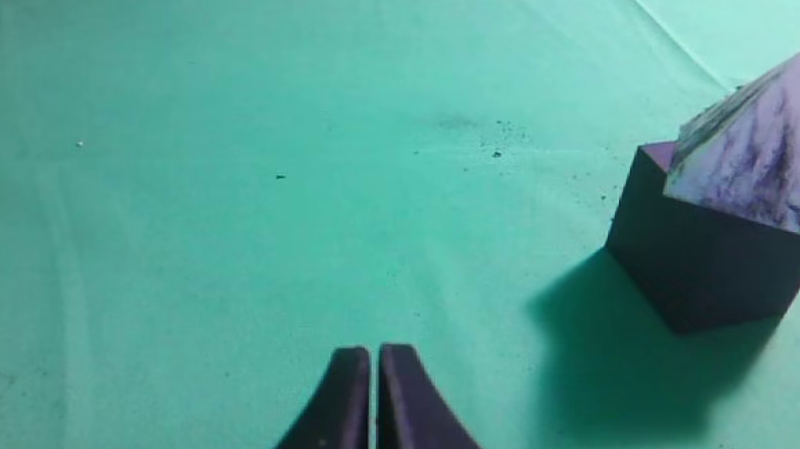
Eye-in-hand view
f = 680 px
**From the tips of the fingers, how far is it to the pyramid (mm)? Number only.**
202

